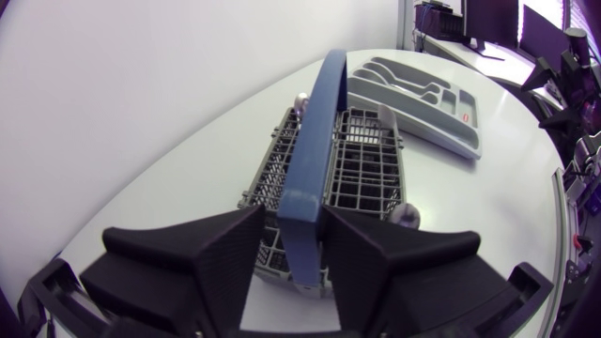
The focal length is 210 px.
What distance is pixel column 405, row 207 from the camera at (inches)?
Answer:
Estimated at 6in.
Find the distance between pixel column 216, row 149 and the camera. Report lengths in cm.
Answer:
Roughly 44cm.
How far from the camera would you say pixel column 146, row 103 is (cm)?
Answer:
Looks like 38cm.
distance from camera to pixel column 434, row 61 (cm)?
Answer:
69cm, roughly.
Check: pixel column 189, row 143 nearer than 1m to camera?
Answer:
yes
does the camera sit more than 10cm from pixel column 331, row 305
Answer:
yes
